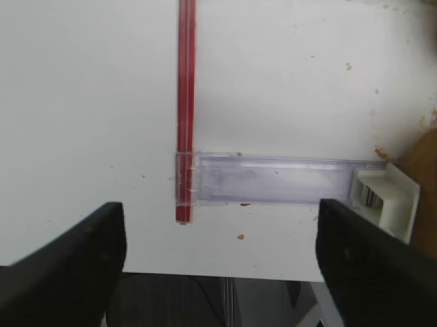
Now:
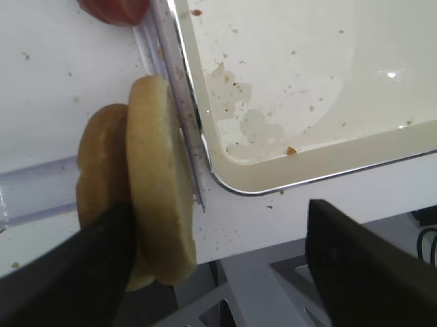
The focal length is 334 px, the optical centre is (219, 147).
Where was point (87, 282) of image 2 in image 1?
on the gripper
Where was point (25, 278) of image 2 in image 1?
on the gripper
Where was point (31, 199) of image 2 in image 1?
[286, 186]
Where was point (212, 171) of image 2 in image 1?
out of view
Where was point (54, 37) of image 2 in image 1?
[377, 58]
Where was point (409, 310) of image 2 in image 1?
on the gripper
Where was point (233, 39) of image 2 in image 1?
out of view
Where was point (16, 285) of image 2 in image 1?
on the gripper
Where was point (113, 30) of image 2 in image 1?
[426, 64]
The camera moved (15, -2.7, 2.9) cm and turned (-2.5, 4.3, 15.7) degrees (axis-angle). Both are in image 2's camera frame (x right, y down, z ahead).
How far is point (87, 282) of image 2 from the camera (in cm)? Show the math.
Same point in image 1: it moves with the camera, so can't triangulate
Depth ≈ 8.2 cm
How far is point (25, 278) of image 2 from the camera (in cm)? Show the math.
Same point in image 1: it moves with the camera, so can't triangulate
Depth ≈ 7.1 cm
